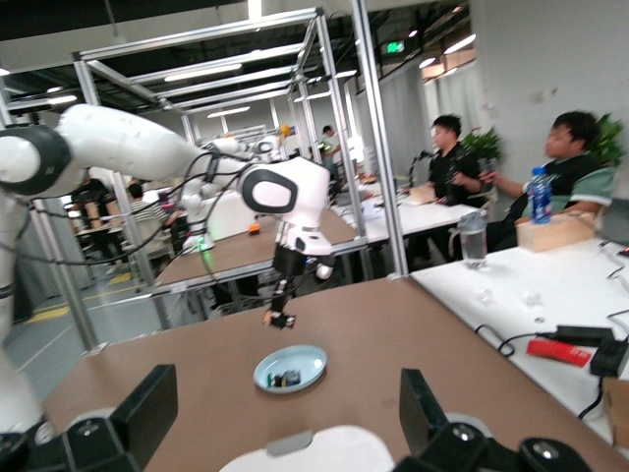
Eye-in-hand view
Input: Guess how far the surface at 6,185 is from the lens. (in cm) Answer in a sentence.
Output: The camera sees the surface at 6,185 at a depth of 52.1 cm.
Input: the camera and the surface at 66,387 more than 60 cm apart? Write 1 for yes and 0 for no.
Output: 1
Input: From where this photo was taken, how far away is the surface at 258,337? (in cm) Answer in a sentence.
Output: From where the picture was taken, the surface at 258,337 is about 118.4 cm away.
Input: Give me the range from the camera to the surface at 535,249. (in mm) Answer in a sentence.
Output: The surface at 535,249 is at a depth of 1431 mm.
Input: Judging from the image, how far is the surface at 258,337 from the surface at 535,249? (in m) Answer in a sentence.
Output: Measured point to point, the surface at 258,337 and the surface at 535,249 are 1.071 m apart.
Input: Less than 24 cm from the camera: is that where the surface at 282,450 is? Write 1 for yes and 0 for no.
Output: 0
